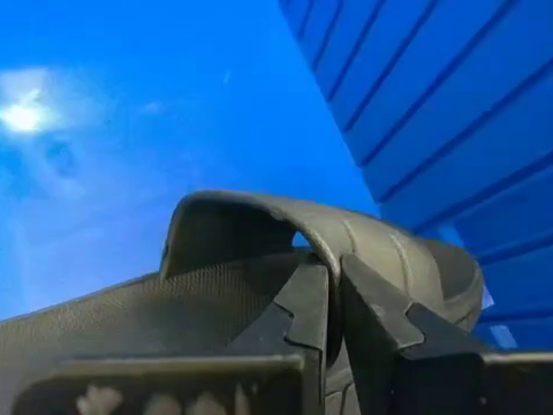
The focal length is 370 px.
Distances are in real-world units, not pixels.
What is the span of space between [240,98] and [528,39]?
208mm

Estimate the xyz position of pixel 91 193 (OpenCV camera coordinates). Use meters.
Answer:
(-0.120, -0.009, 0.255)

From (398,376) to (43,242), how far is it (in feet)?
0.791

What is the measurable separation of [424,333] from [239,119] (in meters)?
0.257

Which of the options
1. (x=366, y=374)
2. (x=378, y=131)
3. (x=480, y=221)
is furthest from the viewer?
(x=378, y=131)

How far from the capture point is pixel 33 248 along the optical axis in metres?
0.237

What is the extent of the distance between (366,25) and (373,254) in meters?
0.180

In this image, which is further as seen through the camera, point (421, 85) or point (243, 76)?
point (243, 76)

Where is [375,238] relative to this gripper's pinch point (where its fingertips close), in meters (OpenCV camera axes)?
(0.012, -0.009, 0.010)

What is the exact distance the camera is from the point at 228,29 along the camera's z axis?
0.324 meters

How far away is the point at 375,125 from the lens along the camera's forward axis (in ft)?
0.841

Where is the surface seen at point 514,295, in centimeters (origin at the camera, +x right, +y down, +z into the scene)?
(12.2, 4.5, 18.2)

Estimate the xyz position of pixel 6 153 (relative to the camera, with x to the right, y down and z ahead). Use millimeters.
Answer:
(-173, -34, 255)

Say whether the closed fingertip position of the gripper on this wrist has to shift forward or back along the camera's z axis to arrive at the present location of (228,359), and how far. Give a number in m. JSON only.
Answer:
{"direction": "back", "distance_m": 0.073}

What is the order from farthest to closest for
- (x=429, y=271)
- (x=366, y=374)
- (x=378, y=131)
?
1. (x=378, y=131)
2. (x=429, y=271)
3. (x=366, y=374)

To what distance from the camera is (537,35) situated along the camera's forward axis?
13.6 cm

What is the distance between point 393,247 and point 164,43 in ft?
0.877

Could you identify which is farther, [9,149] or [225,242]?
[9,149]

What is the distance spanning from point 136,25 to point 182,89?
68 mm

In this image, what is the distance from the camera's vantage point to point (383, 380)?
67 mm

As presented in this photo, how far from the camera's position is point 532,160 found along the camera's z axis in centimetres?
15.3

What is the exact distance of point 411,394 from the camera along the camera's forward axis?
0.055 m

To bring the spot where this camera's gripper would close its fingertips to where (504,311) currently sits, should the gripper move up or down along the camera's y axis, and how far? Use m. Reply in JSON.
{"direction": "down", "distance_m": 0.037}

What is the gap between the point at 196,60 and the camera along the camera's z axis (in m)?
0.307

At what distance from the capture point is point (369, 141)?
0.268 meters

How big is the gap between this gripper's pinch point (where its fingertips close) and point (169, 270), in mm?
87

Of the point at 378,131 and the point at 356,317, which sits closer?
the point at 356,317
